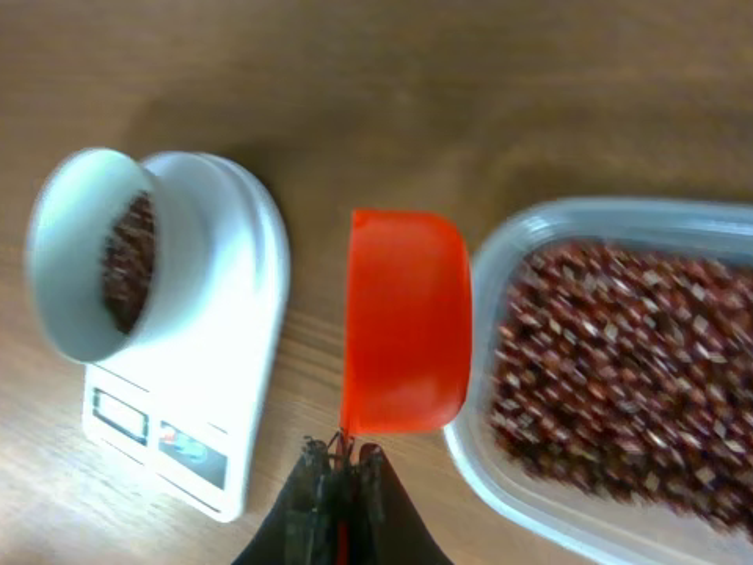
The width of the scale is 150 millimetres.
